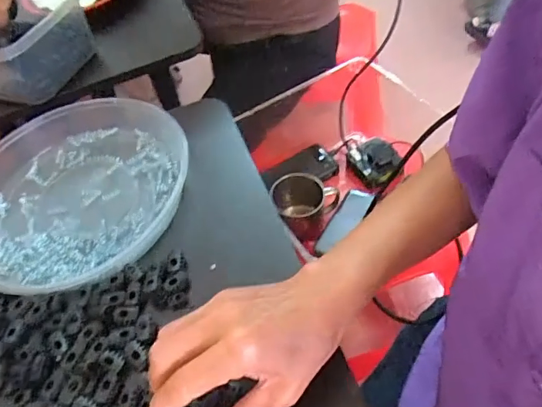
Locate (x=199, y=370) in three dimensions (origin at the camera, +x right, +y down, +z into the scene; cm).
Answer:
(-4.1, 9.4, 26.2)

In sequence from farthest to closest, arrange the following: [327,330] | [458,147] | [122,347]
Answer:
1. [122,347]
2. [458,147]
3. [327,330]

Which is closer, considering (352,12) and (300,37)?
(300,37)

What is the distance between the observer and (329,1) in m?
0.911

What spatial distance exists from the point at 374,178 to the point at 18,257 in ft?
1.738

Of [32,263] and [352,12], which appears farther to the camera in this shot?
[352,12]

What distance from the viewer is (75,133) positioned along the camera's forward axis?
1.750 ft

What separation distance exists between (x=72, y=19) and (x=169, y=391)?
0.534 m

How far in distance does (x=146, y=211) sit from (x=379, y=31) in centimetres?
87.6

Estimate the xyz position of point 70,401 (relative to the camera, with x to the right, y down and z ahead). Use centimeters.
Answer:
(-15.0, 14.8, 34.4)

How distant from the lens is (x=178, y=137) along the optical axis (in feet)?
1.595

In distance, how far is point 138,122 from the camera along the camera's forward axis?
517 millimetres

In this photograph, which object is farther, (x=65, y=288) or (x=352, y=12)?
(x=352, y=12)

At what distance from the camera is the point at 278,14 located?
0.881m

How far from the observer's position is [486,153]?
0.312 meters

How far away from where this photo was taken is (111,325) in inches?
14.89

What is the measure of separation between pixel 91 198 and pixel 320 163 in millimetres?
462

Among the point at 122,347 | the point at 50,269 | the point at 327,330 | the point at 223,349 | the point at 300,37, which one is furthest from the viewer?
the point at 300,37

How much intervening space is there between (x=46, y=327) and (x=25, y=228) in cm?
12.4

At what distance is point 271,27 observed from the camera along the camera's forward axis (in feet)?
2.980

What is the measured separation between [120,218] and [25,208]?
113mm

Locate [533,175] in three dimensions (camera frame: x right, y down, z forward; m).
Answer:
(0.154, -0.016, 0.279)

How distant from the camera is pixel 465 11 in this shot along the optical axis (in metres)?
1.846
